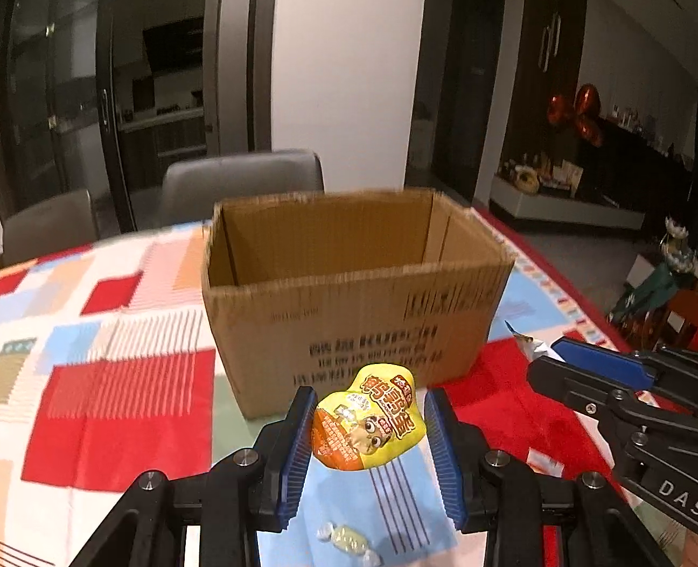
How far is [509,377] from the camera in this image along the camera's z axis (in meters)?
0.327

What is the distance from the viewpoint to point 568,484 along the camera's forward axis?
59 millimetres

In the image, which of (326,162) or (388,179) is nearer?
(326,162)

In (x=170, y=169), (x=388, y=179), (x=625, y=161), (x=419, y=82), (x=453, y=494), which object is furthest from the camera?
(x=419, y=82)

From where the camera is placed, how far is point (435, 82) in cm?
299.3

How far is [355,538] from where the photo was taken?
0.187 m

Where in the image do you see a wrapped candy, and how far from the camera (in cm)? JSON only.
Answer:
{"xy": [348, 539], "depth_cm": 18.6}

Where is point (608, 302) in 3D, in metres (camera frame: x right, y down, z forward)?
(1.698, 0.085, 1.689)

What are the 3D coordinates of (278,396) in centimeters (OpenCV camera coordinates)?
(-6.0, 9.4, 26.4)

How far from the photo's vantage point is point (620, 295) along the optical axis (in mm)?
1772

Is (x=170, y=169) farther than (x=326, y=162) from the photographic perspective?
No

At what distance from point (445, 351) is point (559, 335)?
0.227 m

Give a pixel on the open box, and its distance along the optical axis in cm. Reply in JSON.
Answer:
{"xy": [354, 296], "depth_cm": 21.7}

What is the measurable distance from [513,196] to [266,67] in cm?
186.6

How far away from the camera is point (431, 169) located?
351.4cm

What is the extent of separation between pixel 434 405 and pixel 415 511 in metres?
0.180

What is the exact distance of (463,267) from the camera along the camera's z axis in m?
0.224

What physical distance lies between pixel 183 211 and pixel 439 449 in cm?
72.3

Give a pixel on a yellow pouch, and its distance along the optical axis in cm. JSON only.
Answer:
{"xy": [367, 424], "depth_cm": 10.3}

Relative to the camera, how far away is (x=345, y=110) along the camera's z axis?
123.4cm

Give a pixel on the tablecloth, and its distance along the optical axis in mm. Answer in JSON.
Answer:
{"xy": [122, 404], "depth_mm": 276}
